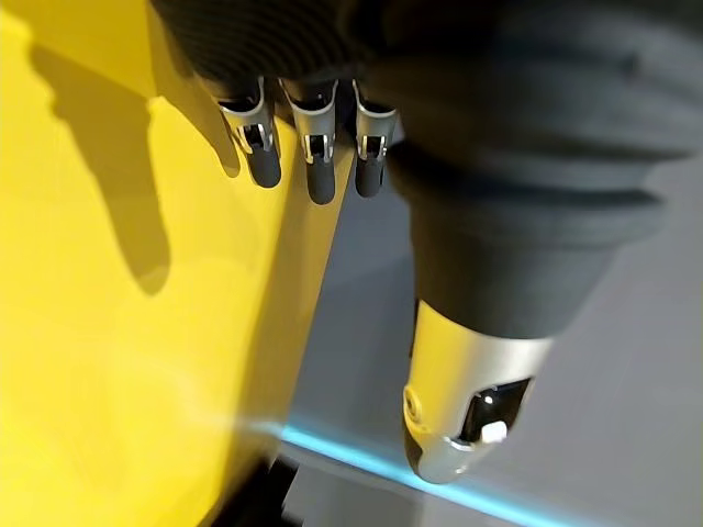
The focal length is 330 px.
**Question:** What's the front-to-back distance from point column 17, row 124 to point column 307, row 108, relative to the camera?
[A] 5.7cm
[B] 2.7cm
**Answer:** A

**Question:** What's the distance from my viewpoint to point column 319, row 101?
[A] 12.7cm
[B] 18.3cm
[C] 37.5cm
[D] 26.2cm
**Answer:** A

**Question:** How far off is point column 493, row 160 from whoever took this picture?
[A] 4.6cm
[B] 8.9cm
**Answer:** A

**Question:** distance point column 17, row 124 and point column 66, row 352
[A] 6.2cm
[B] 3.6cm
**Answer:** A

